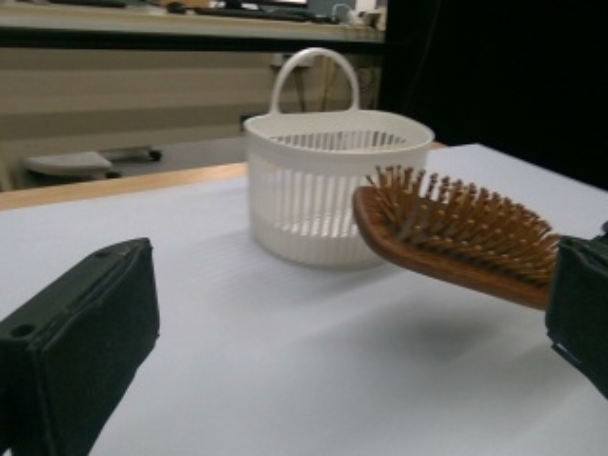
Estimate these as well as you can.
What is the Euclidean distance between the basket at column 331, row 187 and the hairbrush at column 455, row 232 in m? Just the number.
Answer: 0.108
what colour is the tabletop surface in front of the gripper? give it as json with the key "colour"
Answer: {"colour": "white"}
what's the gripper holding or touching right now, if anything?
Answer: seems to be a brush, near the right finger
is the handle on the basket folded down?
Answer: no, it's standing up
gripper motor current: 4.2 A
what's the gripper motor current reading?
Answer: the gripper motor current is 4.2 A.
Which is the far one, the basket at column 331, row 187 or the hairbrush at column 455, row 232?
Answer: basket
